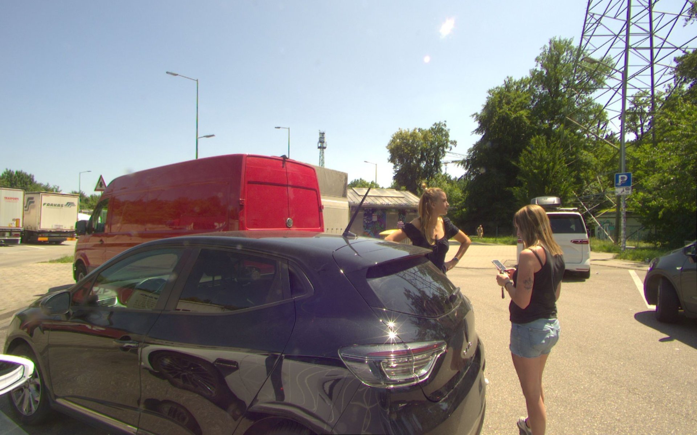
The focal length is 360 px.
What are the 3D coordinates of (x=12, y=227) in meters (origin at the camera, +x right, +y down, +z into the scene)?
(-23.61, 0.19, 25.01)

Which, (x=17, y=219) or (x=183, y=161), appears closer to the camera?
(x=183, y=161)

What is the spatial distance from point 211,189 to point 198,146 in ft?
80.2

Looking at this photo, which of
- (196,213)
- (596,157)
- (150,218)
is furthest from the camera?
(596,157)

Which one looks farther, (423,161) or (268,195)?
(423,161)

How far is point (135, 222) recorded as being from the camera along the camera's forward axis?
6.58 m

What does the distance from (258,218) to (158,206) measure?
225 cm

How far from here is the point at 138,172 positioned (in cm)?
681

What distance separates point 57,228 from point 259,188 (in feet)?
103

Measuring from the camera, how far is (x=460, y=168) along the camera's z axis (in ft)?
185

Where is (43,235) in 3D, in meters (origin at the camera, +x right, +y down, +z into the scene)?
(-23.56, 0.86, 27.44)

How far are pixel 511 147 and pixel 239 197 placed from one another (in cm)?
5050

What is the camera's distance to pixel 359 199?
28.9 meters

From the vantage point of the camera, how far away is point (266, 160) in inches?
208

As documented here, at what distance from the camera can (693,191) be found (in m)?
13.3

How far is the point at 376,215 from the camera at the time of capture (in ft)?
97.3

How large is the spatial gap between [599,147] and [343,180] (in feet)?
185

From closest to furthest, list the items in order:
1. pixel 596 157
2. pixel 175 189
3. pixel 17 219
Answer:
pixel 175 189, pixel 17 219, pixel 596 157

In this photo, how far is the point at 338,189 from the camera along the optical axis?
366 inches

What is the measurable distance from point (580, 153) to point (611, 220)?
17151 millimetres

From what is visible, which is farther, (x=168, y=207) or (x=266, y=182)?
(x=168, y=207)

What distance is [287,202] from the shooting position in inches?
218

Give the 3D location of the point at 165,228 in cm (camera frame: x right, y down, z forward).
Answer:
(-305, 7, 593)
